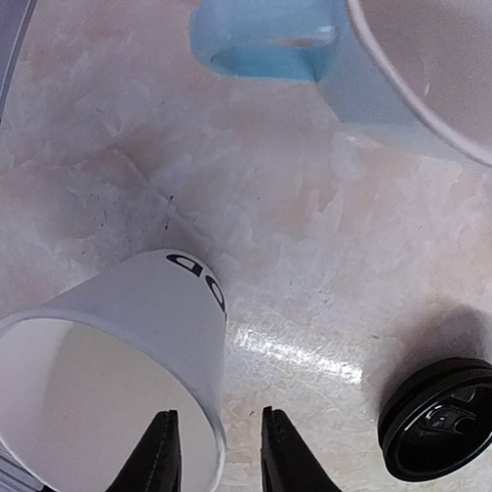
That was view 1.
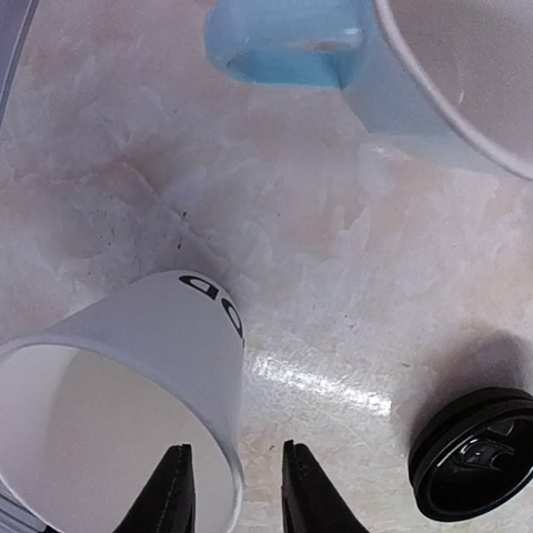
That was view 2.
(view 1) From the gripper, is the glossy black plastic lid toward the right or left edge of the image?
Right
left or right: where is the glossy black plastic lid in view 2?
Right
